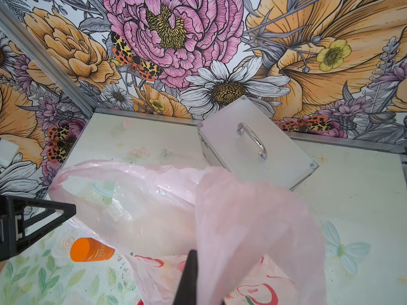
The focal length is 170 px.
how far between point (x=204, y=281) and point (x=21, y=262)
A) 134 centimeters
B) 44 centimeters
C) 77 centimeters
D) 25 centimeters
C)
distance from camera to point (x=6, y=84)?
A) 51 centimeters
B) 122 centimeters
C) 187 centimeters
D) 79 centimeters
A)
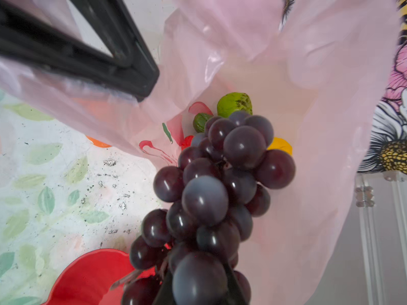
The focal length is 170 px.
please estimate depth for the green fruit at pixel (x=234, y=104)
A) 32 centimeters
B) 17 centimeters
A)
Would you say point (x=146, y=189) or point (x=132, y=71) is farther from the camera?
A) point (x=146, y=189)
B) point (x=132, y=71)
A)
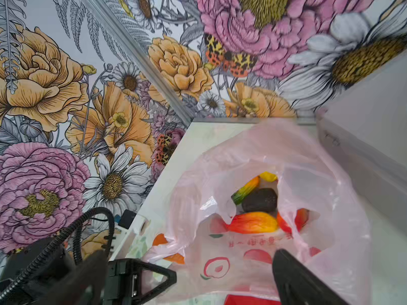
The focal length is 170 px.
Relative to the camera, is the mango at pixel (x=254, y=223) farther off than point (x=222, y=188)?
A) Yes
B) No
A)
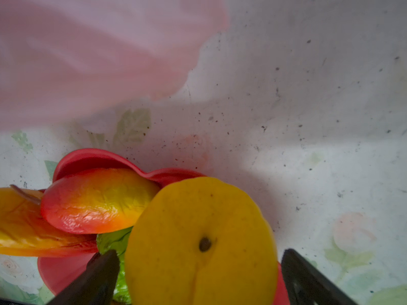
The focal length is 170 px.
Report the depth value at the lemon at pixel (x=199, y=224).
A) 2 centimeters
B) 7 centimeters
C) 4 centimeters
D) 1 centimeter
B)
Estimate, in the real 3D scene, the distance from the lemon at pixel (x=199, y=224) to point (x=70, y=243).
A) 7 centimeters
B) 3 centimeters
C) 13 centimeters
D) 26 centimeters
C)
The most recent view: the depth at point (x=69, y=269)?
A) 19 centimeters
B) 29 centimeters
A)
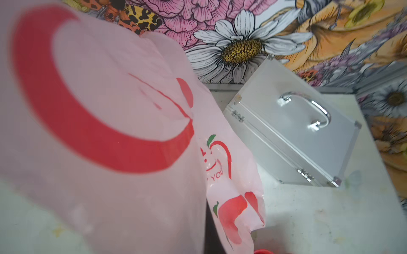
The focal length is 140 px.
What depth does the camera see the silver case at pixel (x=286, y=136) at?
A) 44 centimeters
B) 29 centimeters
B)
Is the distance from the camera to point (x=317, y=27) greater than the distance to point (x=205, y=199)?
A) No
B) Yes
B)
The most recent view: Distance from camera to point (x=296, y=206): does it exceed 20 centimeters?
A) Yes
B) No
A)
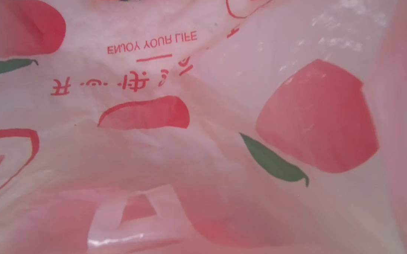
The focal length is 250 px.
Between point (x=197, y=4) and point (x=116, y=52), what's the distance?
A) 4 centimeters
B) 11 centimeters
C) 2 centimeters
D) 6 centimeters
D)
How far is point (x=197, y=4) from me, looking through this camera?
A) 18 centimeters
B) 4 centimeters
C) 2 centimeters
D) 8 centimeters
A)
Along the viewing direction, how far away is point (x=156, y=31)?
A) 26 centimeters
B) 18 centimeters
B)
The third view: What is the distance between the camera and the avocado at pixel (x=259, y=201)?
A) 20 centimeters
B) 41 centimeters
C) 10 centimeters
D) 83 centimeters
B)
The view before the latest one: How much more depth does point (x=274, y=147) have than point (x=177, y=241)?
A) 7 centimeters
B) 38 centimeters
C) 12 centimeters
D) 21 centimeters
D)
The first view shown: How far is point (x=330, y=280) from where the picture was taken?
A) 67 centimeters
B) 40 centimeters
B)
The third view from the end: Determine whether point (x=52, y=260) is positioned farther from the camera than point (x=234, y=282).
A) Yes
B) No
A)
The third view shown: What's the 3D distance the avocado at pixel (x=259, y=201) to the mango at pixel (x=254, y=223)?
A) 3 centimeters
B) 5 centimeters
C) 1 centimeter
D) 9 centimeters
B)
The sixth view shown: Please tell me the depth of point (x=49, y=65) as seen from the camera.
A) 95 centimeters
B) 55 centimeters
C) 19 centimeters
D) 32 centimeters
C)
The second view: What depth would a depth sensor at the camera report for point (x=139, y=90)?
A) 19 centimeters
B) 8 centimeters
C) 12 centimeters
B)
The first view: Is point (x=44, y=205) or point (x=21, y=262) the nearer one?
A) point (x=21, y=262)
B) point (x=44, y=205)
B)
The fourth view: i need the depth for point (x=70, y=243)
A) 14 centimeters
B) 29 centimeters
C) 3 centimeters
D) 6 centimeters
A)
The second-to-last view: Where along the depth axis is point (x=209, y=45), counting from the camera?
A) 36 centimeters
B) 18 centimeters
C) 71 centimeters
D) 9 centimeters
A)
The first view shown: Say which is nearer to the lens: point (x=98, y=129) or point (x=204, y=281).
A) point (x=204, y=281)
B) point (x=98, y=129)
A)
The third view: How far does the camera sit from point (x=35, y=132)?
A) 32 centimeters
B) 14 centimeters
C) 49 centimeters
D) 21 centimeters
C)
